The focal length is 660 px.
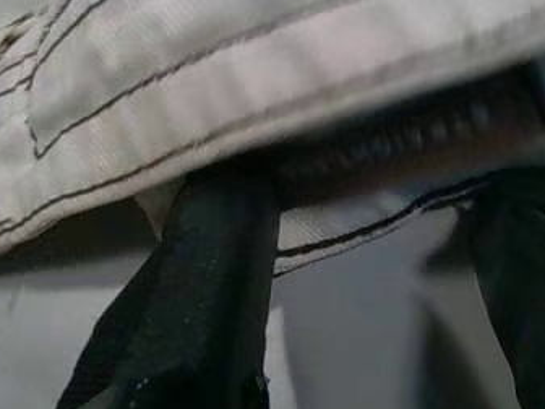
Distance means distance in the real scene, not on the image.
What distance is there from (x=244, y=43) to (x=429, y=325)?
5.5 cm

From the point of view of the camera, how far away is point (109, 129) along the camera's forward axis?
95mm

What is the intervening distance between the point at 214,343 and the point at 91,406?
0.039 ft

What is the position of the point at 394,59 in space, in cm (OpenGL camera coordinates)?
(1.4, 1.6, -7.3)

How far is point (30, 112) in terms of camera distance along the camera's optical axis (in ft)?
0.40

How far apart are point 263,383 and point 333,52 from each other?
0.04 metres

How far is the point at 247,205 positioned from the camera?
0.08 m

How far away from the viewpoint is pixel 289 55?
0.08 meters

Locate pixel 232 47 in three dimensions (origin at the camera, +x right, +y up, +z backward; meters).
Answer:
(-0.005, 0.019, -0.079)

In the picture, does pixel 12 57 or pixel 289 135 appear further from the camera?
pixel 12 57

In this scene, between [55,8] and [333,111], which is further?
[55,8]

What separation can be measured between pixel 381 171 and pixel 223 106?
0.076ft

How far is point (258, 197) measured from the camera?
3.12 inches

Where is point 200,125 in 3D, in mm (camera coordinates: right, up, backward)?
(-9, 10, -83)

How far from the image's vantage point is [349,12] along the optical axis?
7.3cm

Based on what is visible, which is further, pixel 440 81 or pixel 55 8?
pixel 55 8

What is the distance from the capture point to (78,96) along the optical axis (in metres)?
0.10

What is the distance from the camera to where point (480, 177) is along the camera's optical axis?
0.08 meters

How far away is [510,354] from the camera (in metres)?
0.08

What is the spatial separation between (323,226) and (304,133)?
1.7 cm

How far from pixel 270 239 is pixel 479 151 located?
28 mm
